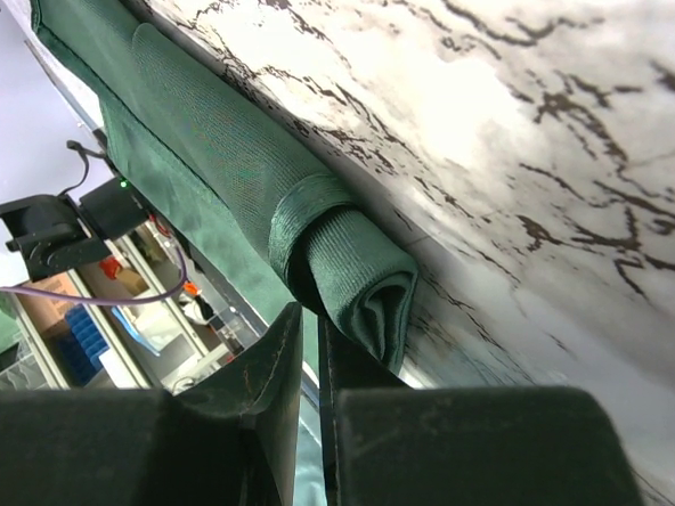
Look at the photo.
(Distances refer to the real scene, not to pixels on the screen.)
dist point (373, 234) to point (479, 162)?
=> 3.3 cm
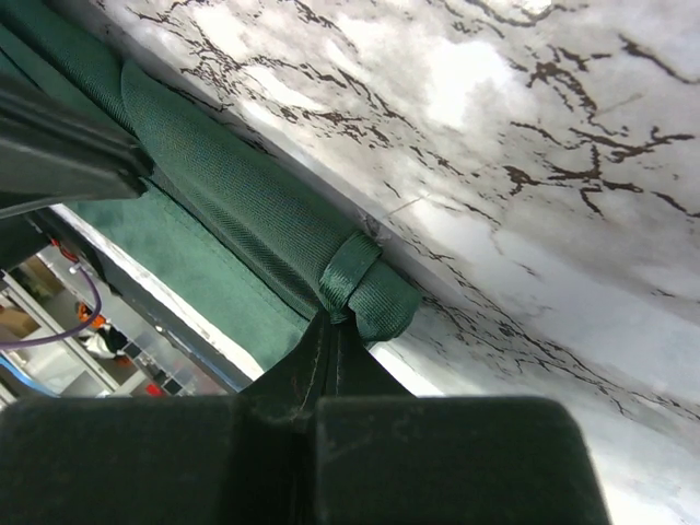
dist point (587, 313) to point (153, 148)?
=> 12.2 cm
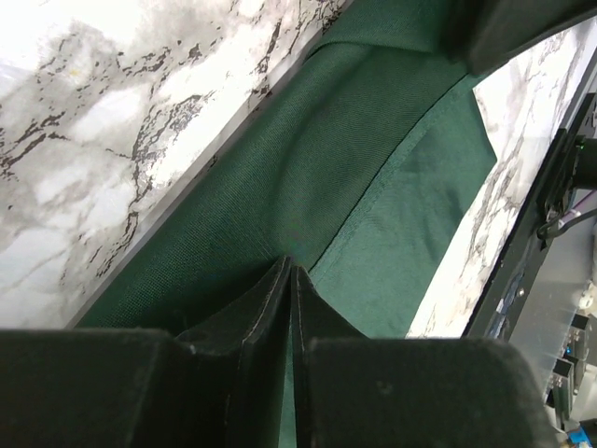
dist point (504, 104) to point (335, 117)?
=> 20.7 cm
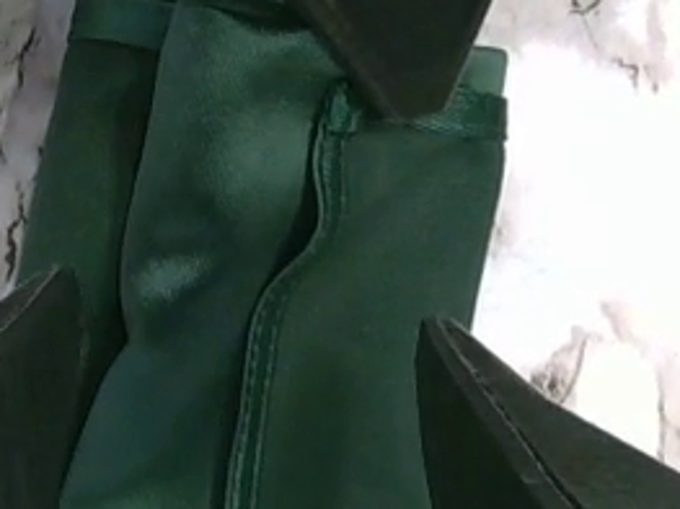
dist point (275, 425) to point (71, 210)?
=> 5.0 cm
